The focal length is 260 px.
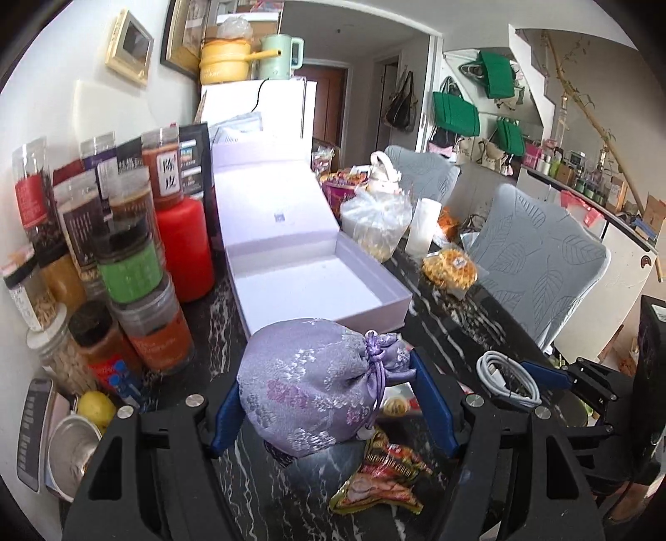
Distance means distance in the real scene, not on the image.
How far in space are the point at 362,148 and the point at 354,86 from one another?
1.05 meters

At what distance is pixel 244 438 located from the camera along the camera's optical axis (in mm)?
219

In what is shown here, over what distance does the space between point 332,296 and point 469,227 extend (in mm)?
1984

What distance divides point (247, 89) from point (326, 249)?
87.7 centimetres

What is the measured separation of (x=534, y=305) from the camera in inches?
20.79

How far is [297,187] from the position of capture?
1.695ft

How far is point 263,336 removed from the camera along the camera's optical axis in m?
0.10

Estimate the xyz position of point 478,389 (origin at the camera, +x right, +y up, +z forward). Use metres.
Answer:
(0.200, -0.146, 0.283)

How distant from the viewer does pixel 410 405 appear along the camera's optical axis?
21.7 centimetres

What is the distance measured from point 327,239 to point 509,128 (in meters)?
2.51

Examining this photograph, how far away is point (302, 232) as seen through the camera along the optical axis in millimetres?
467

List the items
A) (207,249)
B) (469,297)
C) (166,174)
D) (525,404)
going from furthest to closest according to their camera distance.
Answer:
(469,297), (207,249), (166,174), (525,404)

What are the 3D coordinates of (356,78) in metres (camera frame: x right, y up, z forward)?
(0.358, 2.975, 2.851)

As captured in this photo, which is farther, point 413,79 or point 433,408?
point 413,79

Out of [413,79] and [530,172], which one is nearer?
[530,172]

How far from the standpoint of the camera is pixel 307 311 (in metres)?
0.39

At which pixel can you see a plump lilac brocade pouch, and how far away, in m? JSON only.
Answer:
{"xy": [312, 383], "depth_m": 0.081}

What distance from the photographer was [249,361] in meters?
0.09
